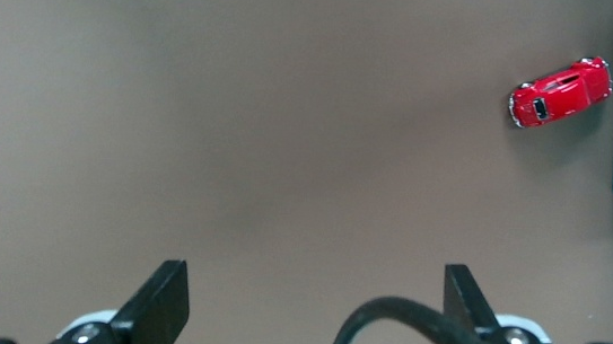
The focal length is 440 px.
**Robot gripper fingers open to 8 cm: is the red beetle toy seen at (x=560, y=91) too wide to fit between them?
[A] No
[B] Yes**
A

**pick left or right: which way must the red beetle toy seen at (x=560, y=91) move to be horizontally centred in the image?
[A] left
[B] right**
A

